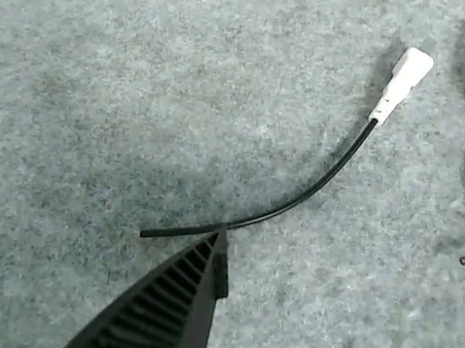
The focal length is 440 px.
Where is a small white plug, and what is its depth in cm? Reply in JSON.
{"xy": [414, 63], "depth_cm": 21.0}
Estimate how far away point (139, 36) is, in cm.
23.3
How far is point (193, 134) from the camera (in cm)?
21.3
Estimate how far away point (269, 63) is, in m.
0.230
